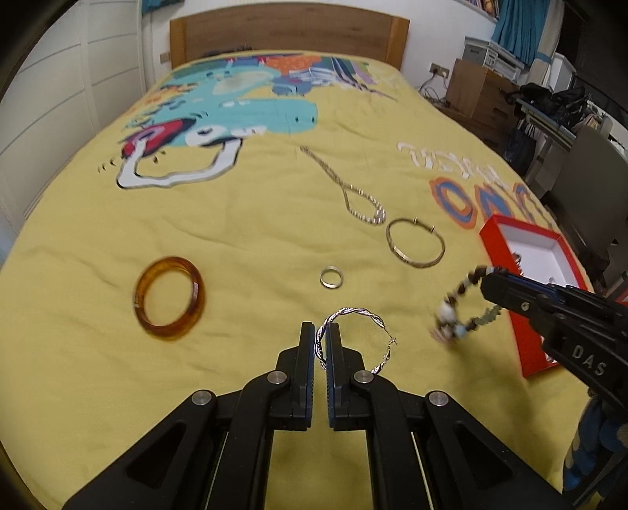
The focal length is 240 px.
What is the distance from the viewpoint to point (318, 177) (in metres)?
0.300

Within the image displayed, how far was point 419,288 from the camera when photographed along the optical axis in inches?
8.37

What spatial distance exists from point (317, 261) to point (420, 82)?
6.182 feet

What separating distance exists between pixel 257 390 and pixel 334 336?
0.044 m

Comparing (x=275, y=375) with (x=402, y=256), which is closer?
(x=275, y=375)

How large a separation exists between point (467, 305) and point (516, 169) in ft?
5.669

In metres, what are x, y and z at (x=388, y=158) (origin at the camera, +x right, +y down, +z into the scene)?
(0.116, -0.181, 0.363)

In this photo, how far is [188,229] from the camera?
0.756 ft

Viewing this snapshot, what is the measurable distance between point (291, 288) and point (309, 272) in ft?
0.076

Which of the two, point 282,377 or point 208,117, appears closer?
point 282,377

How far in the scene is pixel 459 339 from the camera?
18.3 cm

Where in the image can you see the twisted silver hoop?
[353,337]

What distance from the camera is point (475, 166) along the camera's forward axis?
421 millimetres

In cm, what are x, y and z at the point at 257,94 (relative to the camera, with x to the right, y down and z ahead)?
(-18.5, -52.0, 57.4)

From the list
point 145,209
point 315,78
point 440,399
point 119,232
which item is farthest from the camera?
point 315,78

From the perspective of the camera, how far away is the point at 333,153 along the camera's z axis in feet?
1.137

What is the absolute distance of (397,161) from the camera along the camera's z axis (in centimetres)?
36.1

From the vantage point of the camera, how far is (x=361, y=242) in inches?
9.44
